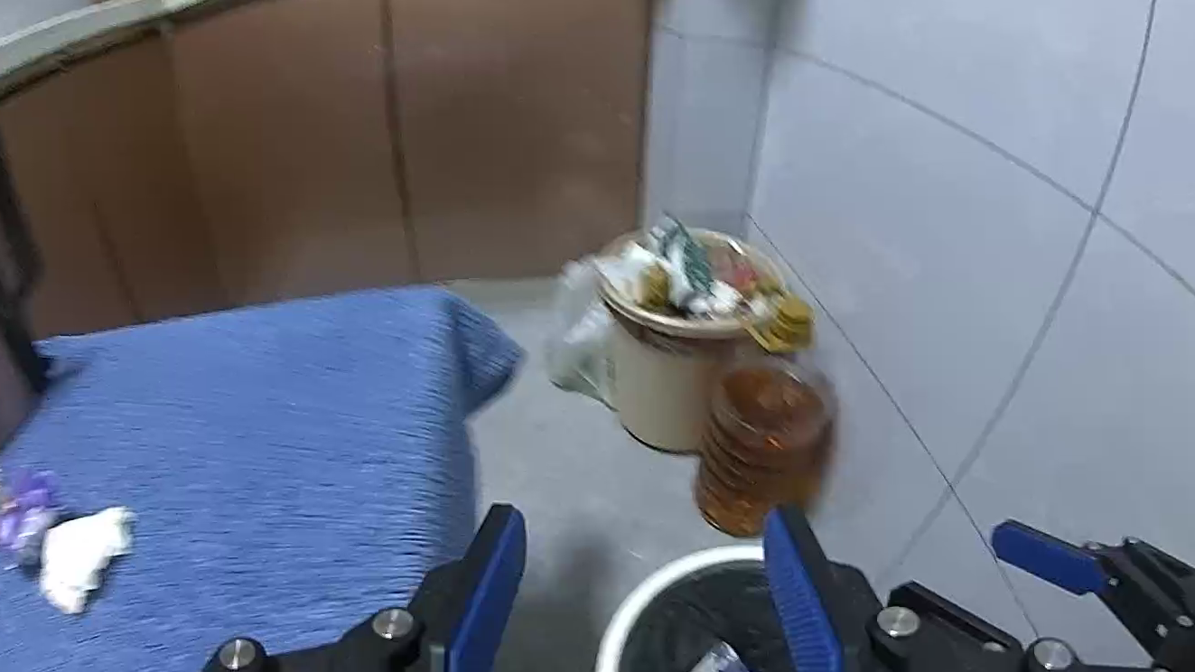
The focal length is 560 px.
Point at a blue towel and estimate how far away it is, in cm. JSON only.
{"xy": [293, 431], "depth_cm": 27.2}
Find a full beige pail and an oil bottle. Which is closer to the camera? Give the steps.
Full beige pail: pixel (672, 377), depth: about 76.6 cm
Oil bottle: pixel (762, 449), depth: about 66.4 cm
Comparison: 66.4 < 76.6
Answer: oil bottle
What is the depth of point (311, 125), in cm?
78.9
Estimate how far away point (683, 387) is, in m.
0.776
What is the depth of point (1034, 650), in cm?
6.3
